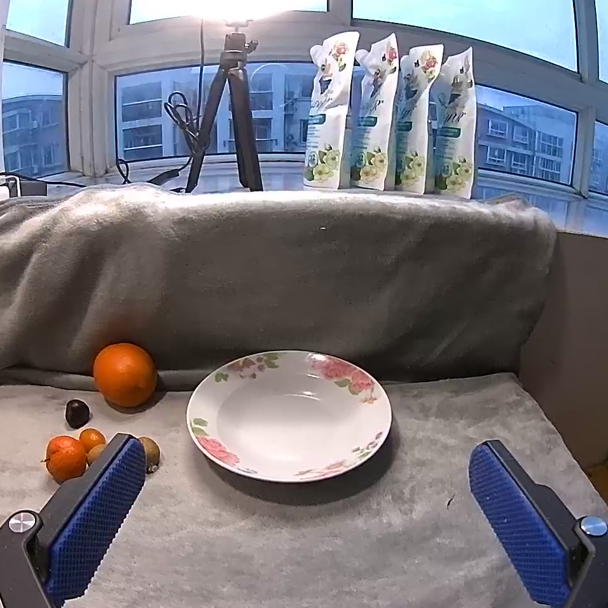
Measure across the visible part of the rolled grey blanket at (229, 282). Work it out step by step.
True size ≈ 17.1 cm
Edges: (229, 192), (229, 359)
Apparent size = 359 - 192 = 167 px
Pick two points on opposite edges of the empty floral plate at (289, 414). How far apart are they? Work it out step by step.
True size ≈ 17.9 cm
Edges: (185, 416), (392, 416)
Apparent size = 392 - 185 = 207 px
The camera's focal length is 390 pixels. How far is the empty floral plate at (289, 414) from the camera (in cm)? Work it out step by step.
Depth = focal length * true size / apparent size = 390 * 17.9 / 207 = 33.7 cm
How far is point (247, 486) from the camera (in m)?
0.292
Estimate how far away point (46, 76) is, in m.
0.702
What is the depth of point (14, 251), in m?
0.321
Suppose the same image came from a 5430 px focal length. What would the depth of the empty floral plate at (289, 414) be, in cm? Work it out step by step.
Depth = focal length * true size / apparent size = 5430 * 17.9 / 207 = 469.6 cm
